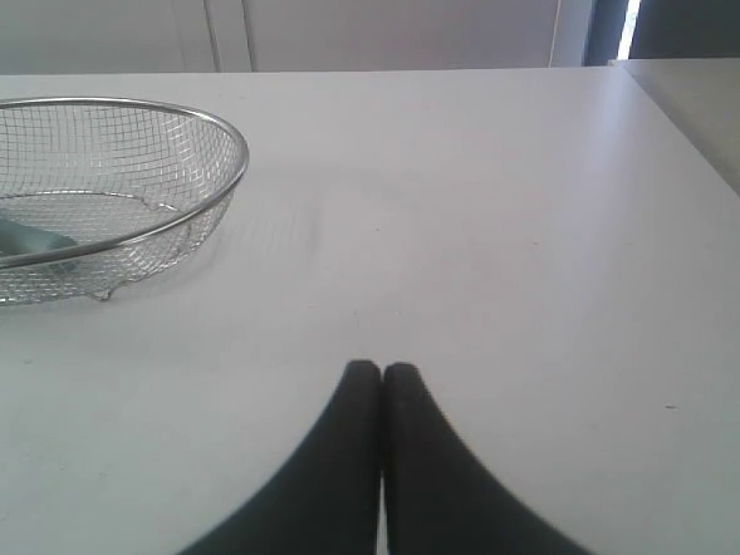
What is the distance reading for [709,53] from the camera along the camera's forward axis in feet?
2.697

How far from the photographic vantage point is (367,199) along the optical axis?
0.474 meters

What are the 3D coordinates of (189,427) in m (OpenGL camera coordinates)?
(-0.088, -0.073, -0.310)

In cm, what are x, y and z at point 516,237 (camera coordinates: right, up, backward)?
(10.1, 2.7, -42.5)

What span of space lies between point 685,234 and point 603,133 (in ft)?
0.524

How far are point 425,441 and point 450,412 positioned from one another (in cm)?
23.0

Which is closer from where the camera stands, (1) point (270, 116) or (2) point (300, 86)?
(1) point (270, 116)

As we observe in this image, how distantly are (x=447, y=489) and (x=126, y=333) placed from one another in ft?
1.077

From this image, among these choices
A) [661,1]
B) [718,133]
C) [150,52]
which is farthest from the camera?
[150,52]

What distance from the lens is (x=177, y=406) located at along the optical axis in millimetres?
322

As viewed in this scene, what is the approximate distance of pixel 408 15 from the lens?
961mm

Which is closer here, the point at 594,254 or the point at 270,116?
the point at 594,254

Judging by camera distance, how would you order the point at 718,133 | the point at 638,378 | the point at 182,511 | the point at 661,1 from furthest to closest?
1. the point at 661,1
2. the point at 718,133
3. the point at 638,378
4. the point at 182,511

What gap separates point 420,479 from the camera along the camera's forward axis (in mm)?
78

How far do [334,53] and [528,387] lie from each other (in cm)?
81.4

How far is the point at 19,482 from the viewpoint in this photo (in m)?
0.290

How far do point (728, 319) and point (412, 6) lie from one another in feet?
2.495

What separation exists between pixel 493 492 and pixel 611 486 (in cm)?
23.0

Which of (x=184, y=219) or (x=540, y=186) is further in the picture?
(x=540, y=186)

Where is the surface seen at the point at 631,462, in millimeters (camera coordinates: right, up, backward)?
(117, -83, -284)

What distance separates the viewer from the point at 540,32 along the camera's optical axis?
0.973 meters

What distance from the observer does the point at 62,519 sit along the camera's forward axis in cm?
27.4

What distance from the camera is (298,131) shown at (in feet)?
1.886
